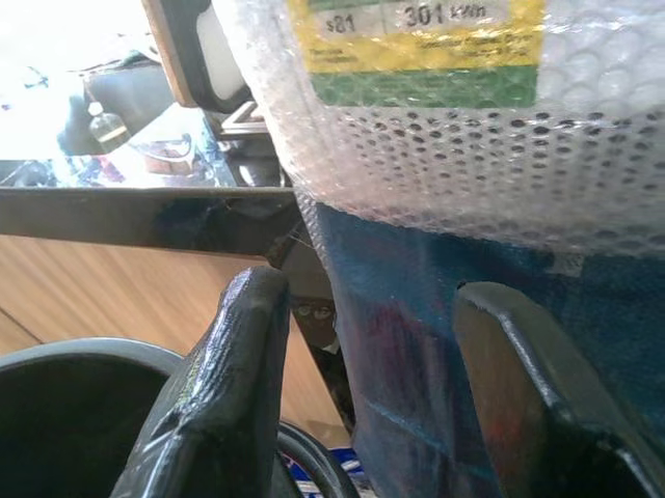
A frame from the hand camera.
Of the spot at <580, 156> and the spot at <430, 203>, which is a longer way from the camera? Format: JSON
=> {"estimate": "spot at <430, 203>"}
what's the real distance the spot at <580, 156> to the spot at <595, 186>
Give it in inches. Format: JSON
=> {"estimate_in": 0.6}
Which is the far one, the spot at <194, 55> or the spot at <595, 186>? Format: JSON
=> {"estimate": "spot at <194, 55>"}
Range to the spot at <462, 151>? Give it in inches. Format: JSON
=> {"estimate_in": 6.4}
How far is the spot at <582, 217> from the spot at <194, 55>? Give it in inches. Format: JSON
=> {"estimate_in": 11.7}
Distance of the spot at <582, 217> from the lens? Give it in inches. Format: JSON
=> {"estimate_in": 6.3}
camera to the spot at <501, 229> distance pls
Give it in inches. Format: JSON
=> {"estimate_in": 7.2}
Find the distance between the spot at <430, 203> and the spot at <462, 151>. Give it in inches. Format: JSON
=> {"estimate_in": 1.3}
